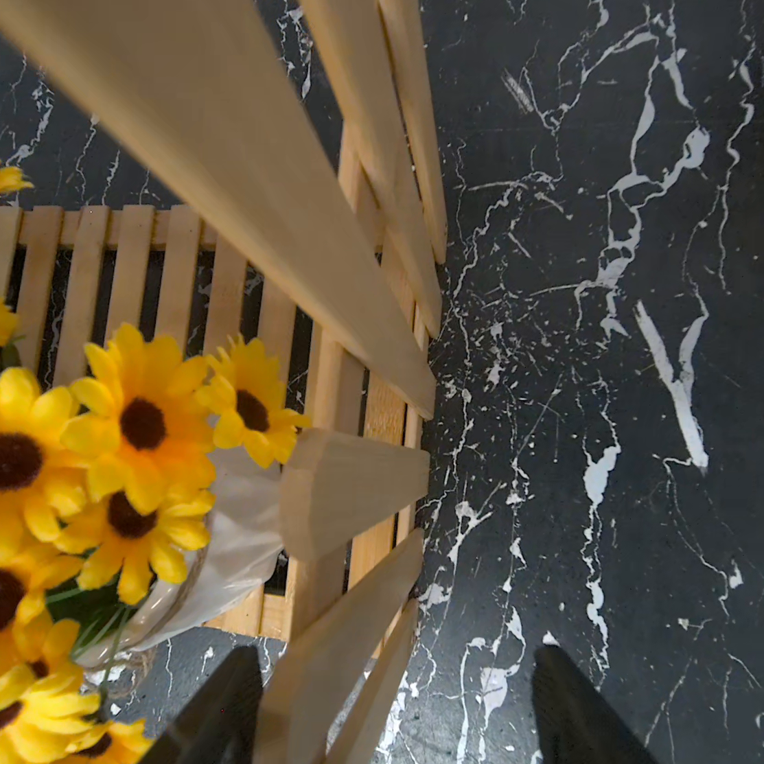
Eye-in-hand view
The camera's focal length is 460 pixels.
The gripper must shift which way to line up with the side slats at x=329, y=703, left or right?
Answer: left
